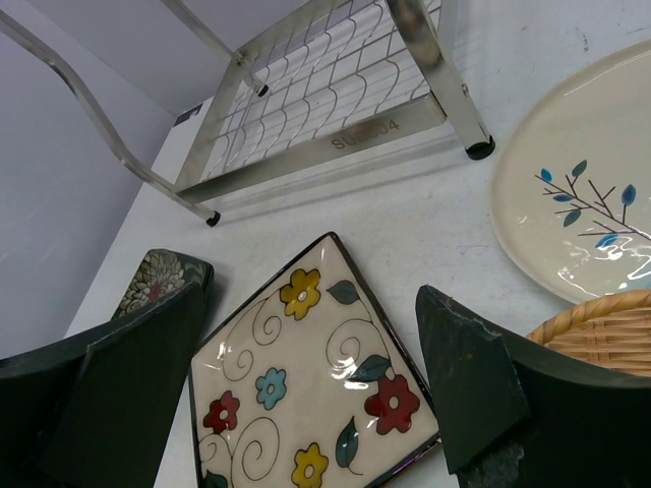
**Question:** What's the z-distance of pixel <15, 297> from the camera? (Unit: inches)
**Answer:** 28.6 in.

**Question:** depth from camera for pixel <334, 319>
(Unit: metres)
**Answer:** About 0.333 m from the camera.

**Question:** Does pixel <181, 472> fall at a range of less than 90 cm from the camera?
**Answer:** Yes.

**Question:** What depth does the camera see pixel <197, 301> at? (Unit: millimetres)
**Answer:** Somewhere near 143 mm.

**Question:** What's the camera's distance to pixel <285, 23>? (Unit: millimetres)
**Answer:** Roughly 571 mm.

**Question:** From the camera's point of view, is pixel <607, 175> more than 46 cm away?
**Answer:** No.

